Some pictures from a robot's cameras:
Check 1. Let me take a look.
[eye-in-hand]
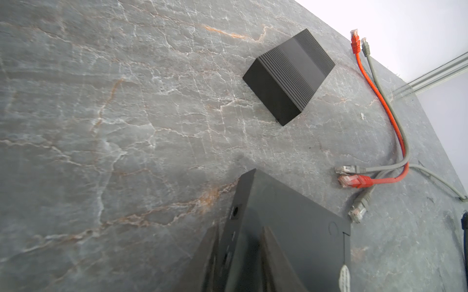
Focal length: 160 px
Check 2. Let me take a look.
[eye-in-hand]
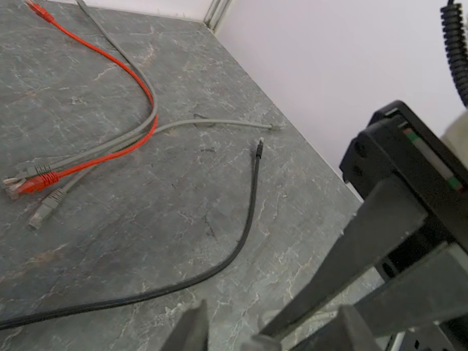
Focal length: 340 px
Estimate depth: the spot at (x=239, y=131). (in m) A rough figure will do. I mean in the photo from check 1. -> 0.15 metres.
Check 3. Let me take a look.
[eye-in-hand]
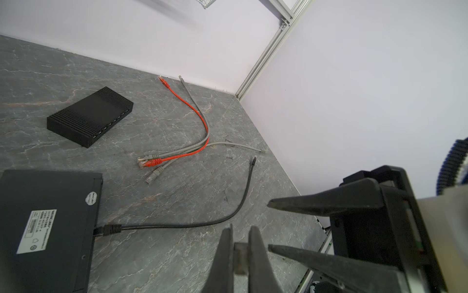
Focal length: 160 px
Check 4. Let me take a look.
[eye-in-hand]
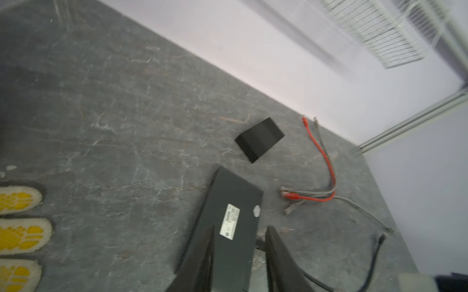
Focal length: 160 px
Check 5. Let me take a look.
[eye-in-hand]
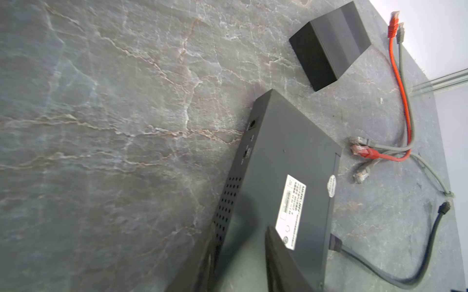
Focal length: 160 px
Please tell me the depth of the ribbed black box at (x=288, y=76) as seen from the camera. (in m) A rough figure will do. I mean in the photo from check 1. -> 0.17 metres.
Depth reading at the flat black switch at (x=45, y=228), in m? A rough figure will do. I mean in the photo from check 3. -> 0.20 metres.
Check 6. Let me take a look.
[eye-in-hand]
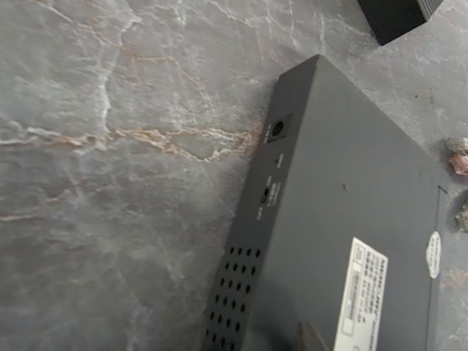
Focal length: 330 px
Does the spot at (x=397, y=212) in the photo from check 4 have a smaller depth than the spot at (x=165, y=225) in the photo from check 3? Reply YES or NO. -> NO.
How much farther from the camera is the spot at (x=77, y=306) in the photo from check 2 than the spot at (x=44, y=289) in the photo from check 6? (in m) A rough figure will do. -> 0.23 metres.
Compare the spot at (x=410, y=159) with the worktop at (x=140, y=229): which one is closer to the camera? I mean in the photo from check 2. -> The spot at (x=410, y=159).
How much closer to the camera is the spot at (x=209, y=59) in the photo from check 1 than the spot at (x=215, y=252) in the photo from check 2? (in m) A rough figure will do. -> 0.27 metres.
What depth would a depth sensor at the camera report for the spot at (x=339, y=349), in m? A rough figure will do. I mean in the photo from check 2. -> 0.09 metres.
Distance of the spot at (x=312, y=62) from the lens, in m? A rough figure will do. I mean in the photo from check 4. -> 0.52 metres.
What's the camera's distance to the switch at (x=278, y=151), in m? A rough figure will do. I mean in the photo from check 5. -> 0.12 metres.
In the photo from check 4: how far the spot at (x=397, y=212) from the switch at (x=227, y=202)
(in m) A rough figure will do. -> 0.73 metres.
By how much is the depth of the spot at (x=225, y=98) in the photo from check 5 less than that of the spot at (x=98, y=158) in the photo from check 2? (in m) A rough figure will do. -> 0.27 metres.
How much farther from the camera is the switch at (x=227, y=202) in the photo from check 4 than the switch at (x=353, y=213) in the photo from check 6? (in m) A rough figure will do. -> 0.16 metres.
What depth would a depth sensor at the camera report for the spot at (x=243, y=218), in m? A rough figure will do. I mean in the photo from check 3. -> 0.42 metres.
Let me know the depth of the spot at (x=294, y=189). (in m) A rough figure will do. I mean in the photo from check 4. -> 0.39 metres.
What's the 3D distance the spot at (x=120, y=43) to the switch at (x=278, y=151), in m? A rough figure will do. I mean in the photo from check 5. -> 0.13 metres.
